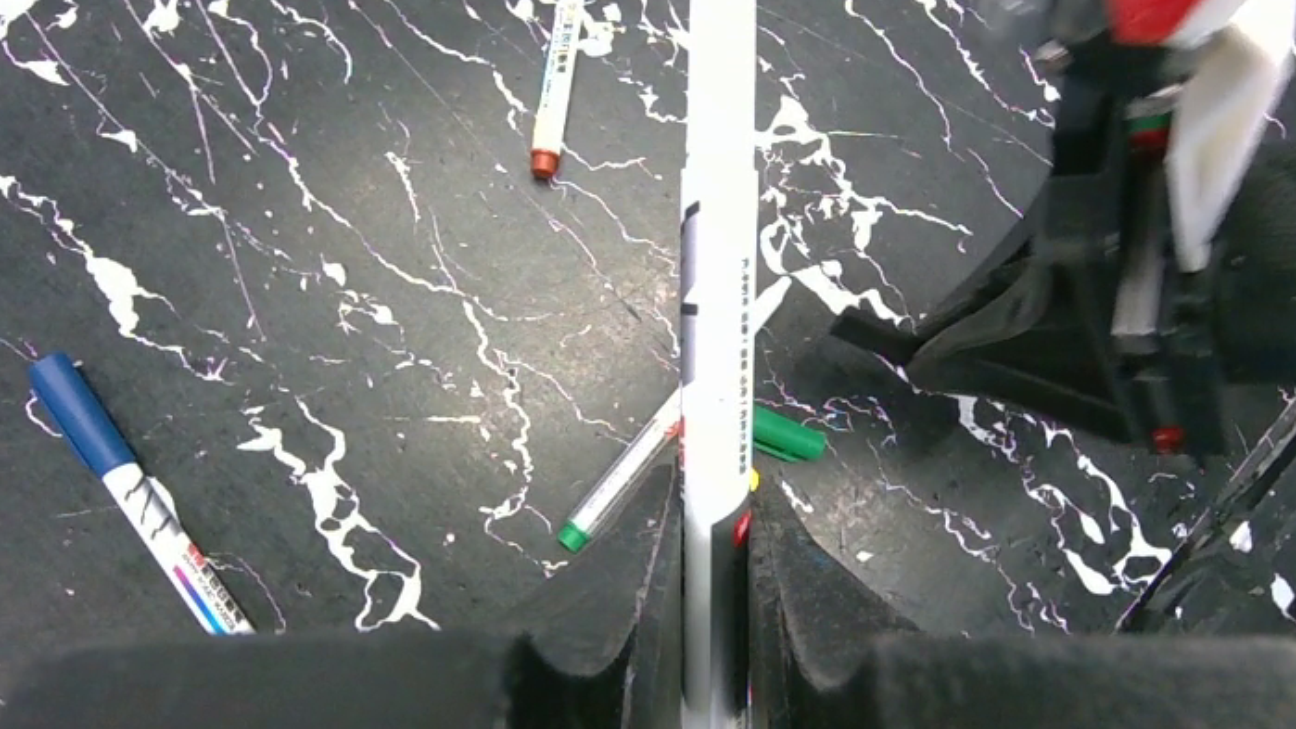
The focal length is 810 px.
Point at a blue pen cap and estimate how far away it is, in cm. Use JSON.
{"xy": [62, 390], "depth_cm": 24.9}
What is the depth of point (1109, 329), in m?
0.178
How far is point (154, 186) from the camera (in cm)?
27.2
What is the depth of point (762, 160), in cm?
31.9
